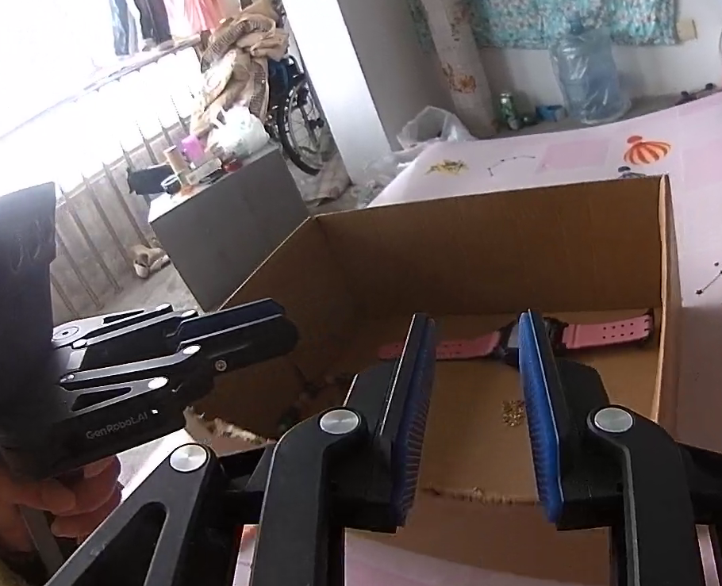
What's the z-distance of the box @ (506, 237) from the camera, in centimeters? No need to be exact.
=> 34
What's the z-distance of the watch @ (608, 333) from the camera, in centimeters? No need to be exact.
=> 31
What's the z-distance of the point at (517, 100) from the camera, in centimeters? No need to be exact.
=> 208
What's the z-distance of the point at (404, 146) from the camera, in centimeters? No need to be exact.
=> 194
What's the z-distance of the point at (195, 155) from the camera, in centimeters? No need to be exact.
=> 178
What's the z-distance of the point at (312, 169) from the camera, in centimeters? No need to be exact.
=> 233
